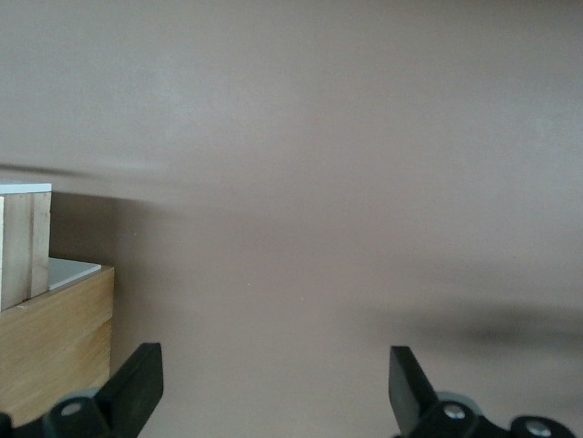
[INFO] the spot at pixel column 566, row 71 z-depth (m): 0.462
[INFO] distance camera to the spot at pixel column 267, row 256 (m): 0.533
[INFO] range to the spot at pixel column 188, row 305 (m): 0.554
